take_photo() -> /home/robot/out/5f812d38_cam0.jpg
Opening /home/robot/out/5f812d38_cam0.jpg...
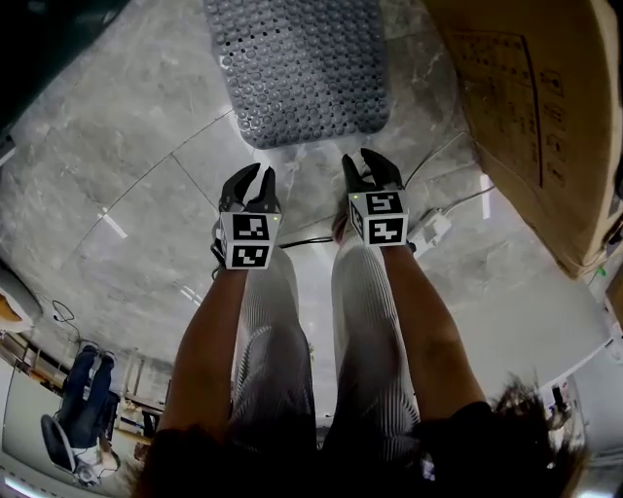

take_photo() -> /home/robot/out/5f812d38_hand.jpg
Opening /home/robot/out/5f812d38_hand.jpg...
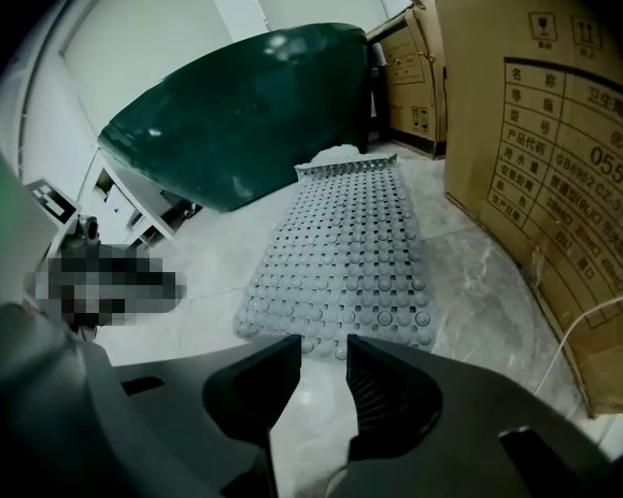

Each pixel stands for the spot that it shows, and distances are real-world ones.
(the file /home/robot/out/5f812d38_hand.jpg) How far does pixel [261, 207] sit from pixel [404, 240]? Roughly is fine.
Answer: 517 mm
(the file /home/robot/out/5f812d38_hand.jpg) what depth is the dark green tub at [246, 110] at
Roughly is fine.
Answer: 414 mm
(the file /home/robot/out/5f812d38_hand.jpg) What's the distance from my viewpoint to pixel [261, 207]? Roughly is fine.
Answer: 616 mm
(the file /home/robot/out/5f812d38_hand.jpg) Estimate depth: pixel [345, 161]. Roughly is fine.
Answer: 490 mm
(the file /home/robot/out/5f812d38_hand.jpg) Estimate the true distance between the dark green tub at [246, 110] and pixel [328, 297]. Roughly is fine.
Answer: 590 mm
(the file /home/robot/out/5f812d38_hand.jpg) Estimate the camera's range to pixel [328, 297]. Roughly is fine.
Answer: 264 mm
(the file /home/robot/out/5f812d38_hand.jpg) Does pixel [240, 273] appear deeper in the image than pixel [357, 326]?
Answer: Yes
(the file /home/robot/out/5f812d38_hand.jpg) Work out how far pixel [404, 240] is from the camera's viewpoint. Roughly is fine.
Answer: 285 mm
